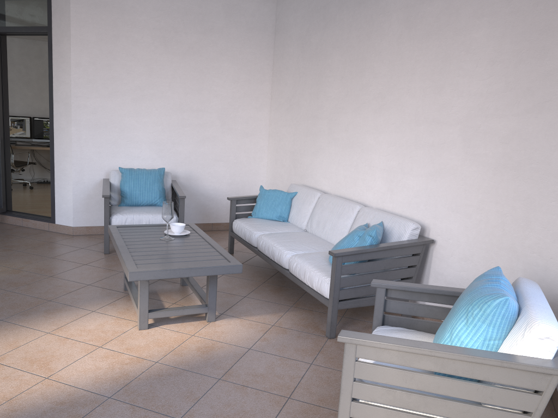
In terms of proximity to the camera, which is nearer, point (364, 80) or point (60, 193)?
point (364, 80)

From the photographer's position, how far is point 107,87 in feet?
17.2

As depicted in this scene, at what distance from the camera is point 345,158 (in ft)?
14.7

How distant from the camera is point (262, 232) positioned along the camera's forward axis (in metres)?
4.43

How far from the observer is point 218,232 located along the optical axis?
19.6 feet

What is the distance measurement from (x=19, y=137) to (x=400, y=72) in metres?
7.91

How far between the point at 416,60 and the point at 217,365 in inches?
101

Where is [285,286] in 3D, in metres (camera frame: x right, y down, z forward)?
(0.06, 0.67, 4.18)

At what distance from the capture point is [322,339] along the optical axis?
3184mm

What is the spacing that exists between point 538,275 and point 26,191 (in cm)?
827

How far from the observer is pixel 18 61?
900 centimetres

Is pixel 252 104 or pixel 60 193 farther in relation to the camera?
pixel 252 104

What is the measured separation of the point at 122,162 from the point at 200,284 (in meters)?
2.12

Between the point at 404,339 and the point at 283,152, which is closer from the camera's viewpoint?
the point at 404,339

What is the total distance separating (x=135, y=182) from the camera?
5108 millimetres

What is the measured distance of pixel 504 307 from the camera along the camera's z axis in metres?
1.79

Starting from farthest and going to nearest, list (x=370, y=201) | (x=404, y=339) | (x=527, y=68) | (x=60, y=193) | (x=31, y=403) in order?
(x=60, y=193), (x=370, y=201), (x=527, y=68), (x=31, y=403), (x=404, y=339)

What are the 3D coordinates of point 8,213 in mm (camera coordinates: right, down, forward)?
(-3182, 55, 5694)

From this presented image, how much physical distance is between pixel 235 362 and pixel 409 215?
174 centimetres

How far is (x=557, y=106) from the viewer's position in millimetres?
2582

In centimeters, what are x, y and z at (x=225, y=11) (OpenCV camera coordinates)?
(-62, -229, 560)

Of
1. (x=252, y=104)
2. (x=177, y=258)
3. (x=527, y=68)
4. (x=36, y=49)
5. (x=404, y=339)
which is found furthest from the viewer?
(x=36, y=49)

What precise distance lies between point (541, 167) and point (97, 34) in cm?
446
